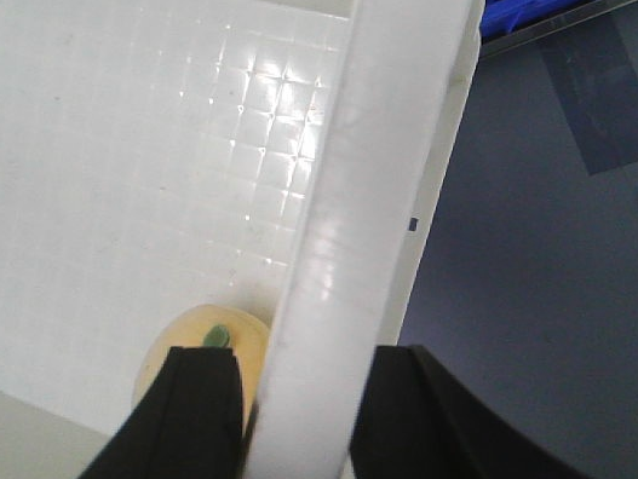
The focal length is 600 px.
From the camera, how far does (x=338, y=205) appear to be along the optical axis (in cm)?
8.3

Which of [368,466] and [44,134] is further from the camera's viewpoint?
[44,134]

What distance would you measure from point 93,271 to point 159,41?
5.45 inches

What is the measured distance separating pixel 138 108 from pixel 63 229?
0.089 m

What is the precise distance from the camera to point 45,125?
1.170 ft

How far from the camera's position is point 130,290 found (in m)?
0.346

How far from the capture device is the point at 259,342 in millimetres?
285

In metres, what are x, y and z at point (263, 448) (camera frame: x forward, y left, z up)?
(0.084, 0.008, -0.029)

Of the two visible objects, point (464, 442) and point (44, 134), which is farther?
point (44, 134)

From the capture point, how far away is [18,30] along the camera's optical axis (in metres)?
0.352

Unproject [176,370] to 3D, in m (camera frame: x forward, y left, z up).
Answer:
(0.098, 0.023, -0.022)

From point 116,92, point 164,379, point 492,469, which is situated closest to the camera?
point 492,469

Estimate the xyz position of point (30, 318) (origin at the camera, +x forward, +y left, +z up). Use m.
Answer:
(0.374, 0.181, -0.050)

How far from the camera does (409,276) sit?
9.11 inches

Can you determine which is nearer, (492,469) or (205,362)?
(492,469)

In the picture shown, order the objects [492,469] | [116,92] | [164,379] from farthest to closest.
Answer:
[116,92], [164,379], [492,469]

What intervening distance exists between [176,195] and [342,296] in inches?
10.48

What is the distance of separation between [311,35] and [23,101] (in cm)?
18.3

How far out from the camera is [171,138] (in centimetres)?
33.1

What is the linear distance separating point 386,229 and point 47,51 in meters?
0.332

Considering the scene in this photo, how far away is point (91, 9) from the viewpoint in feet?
1.093

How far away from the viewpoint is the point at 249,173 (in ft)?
1.056
